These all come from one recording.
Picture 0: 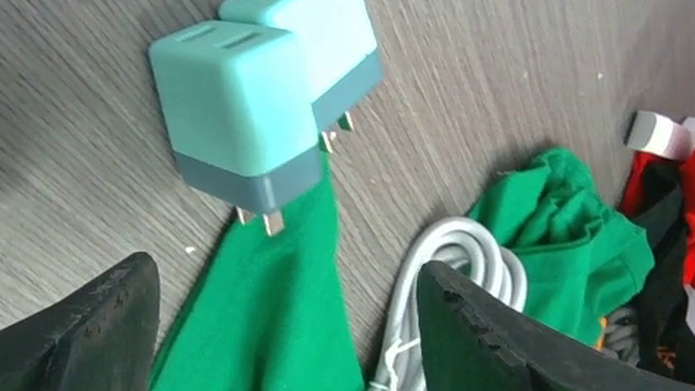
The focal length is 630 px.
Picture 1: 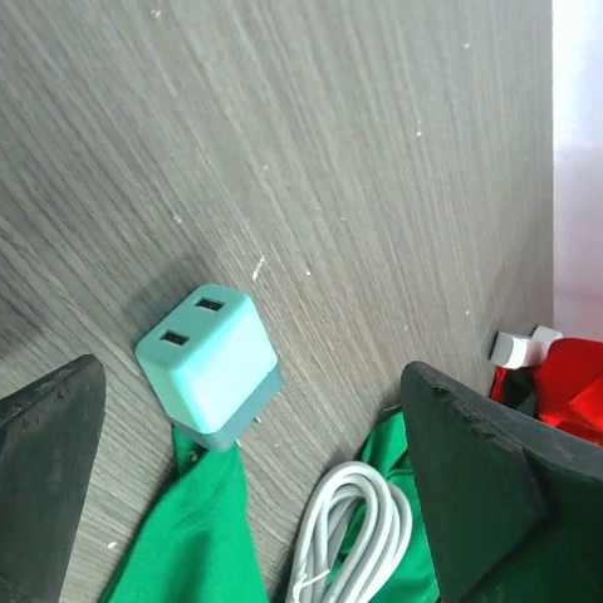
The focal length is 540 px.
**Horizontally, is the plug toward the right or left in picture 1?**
Left

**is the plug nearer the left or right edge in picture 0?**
Left

